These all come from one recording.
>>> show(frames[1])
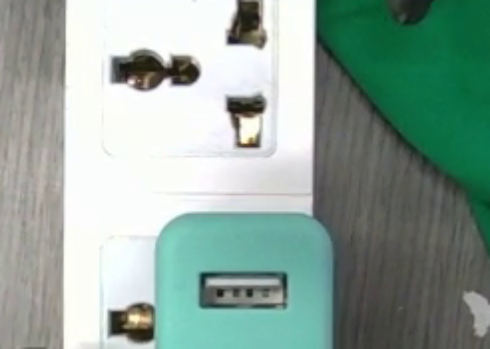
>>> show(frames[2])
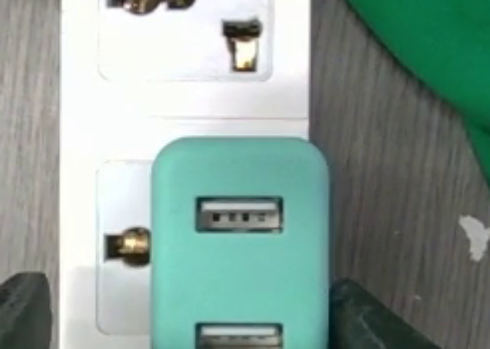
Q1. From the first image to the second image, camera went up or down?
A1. down

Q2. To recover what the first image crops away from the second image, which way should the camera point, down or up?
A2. down

